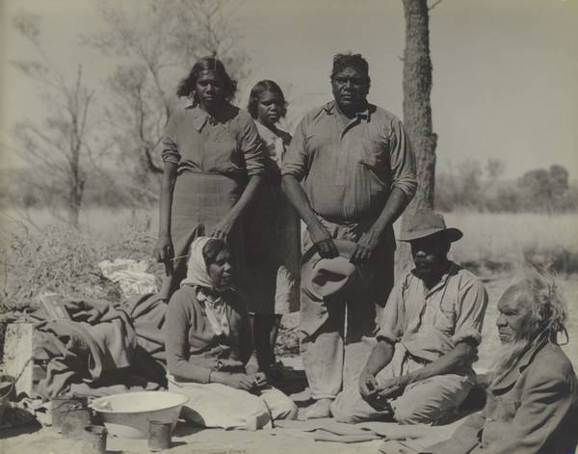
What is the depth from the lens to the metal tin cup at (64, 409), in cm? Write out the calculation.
Edges: (50, 407), (87, 407)
True size across the line of sight ≈ 23.0 cm
Size in pixels = 87 - 50 = 37 px
Focal length ≈ 830 px
Distance = focal length × true size / size in pixels = 830 × 23.0 / 37 = 515.9 cm
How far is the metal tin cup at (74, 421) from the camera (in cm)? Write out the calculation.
Edges: (77, 408), (77, 439)
True size across the line of sight ≈ 18.4 cm
Size in pixels = 439 - 408 = 31 px
Distance = focal length × true size / size in pixels = 830 × 18.4 / 31 = 492.6 cm
